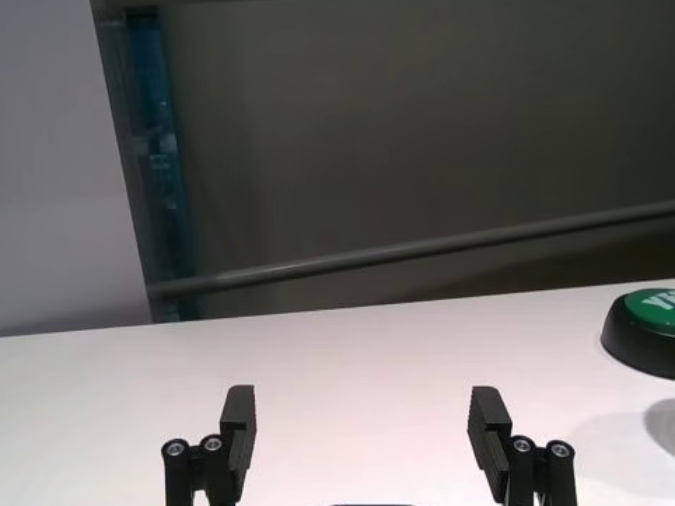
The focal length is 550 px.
Compared with pixel column 184, row 182, pixel column 567, row 286 is farther from the lens by 216 mm.
Compared with pixel column 284, row 346, pixel column 212, row 72 is farther from the lens by 364 mm.
Compared with pixel column 383, row 398, pixel column 415, row 313 is farther from the lens by 121 mm.
The distance of pixel column 415, row 313 from pixel column 184, row 182 is about 507 mm.
Measured from the camera, pixel column 42, row 107 is 453 mm away.
From pixel column 383, row 398 to pixel column 42, row 107 it is 363 mm.
